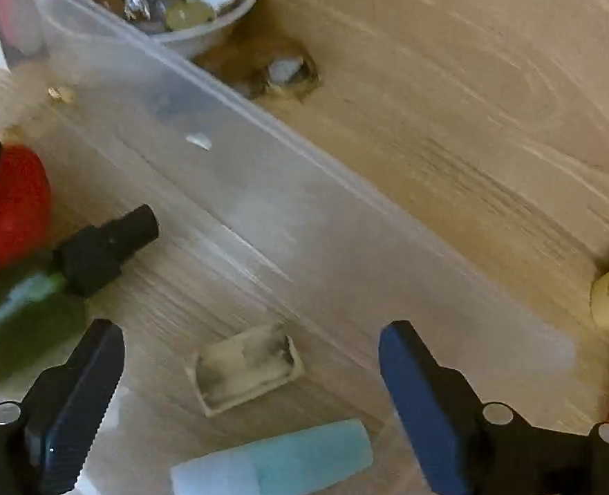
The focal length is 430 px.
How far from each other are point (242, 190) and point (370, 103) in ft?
0.343

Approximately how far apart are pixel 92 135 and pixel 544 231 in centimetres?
26.0

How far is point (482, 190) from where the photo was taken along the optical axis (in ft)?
0.769

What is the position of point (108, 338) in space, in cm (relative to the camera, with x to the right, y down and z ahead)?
(-4.7, 2.3, 9.4)

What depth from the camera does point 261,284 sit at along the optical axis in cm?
17.6

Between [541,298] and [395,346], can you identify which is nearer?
[395,346]

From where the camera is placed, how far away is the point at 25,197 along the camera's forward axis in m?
0.126

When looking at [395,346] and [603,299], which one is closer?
[395,346]

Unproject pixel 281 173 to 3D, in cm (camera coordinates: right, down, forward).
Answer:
(-0.9, -3.1, 17.6)

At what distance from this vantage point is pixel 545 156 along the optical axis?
0.223 metres

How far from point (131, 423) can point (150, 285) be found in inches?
2.20

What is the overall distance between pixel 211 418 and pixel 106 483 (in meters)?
0.049

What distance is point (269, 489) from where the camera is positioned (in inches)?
5.19

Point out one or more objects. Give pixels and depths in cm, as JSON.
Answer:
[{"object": "wooden desk", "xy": [463, 3], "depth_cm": 18.2}, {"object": "small pale teal tube", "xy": [276, 466], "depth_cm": 13.4}]

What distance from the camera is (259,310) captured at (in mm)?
172

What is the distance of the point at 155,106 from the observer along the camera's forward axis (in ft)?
0.644

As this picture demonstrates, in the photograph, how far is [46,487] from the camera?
5.9 cm

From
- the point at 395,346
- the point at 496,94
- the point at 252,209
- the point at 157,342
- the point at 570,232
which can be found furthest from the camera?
the point at 570,232
